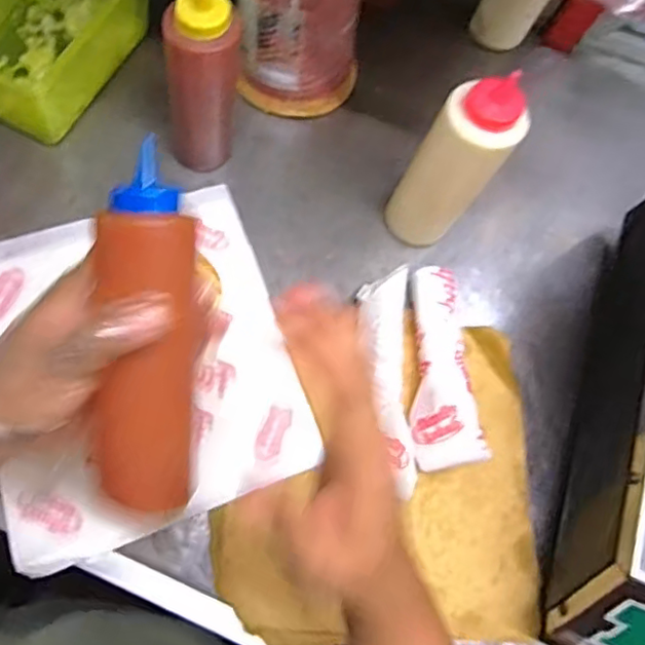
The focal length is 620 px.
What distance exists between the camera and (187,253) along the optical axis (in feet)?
1.097

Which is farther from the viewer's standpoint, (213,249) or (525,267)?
(525,267)

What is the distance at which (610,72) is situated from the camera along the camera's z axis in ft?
2.389

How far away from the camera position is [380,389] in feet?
1.734

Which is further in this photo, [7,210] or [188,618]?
[7,210]

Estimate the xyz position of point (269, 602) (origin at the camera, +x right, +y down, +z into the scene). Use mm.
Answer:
(-44, 205, 482)

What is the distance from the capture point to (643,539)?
0.451m

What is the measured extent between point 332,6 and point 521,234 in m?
0.287

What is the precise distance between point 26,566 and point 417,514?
308mm

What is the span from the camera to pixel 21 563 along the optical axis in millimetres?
460

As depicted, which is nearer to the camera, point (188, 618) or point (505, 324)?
point (188, 618)

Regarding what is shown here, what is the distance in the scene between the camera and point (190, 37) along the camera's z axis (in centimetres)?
42.7

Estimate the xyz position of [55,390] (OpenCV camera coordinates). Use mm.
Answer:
(-141, 36, 313)

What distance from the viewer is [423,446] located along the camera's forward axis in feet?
1.745

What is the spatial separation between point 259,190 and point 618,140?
0.403 m

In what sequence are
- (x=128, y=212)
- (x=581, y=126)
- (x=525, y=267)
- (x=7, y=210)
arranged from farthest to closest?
(x=581, y=126)
(x=525, y=267)
(x=7, y=210)
(x=128, y=212)

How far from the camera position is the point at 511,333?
60.3cm

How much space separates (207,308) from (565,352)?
0.371 m

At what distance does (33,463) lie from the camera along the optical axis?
18.71 inches

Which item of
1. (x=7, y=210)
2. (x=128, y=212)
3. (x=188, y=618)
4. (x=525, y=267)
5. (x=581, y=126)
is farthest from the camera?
(x=581, y=126)

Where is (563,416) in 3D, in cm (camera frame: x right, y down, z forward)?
(20.1, 7.7, 58.0)

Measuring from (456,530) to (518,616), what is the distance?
0.075 metres

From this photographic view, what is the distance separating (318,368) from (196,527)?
0.809ft
